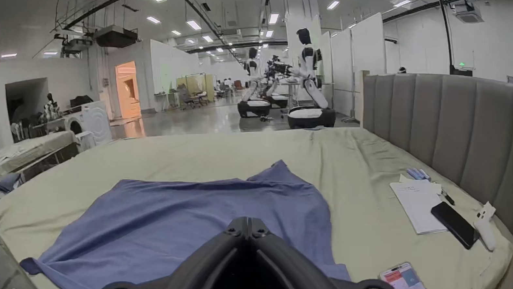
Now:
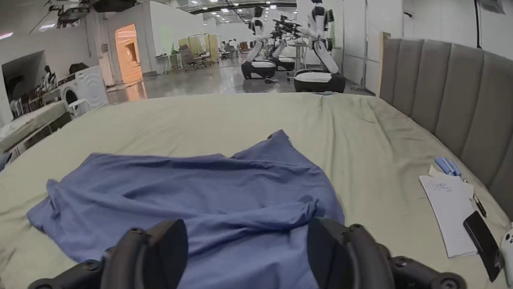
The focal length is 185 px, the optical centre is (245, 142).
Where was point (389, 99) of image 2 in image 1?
[370, 128]
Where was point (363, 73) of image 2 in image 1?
[352, 105]
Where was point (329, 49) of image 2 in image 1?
[319, 86]
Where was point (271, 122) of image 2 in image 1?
[272, 155]
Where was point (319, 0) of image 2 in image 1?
[308, 41]
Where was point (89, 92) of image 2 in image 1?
[93, 125]
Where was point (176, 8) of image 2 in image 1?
[174, 47]
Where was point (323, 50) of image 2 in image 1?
[313, 88]
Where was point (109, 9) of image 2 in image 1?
[112, 44]
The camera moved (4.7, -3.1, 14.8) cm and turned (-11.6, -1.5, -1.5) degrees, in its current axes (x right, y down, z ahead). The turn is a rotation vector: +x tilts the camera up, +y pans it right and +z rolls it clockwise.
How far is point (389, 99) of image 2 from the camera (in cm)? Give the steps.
Same point in image 1: (370, 128)
Lens distortion: too large to triangulate
Depth ≈ 74.3 cm
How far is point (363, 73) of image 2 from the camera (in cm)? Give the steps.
Same point in image 1: (352, 105)
Lens distortion: too large to triangulate
Depth ≈ 271.1 cm
